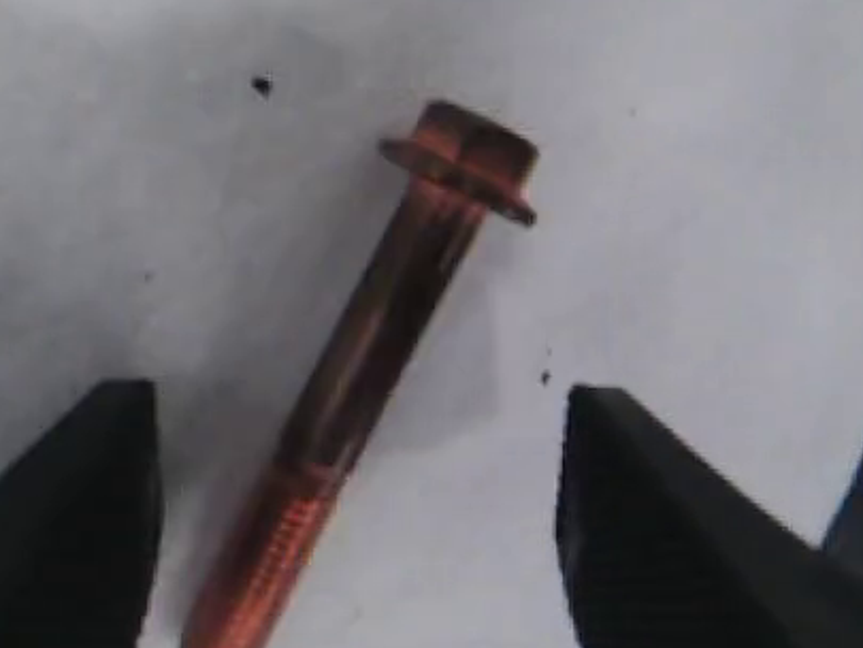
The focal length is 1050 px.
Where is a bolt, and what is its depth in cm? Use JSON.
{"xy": [371, 371], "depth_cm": 12.4}
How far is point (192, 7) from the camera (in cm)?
11.3
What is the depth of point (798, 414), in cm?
16.0
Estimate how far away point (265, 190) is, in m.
0.120
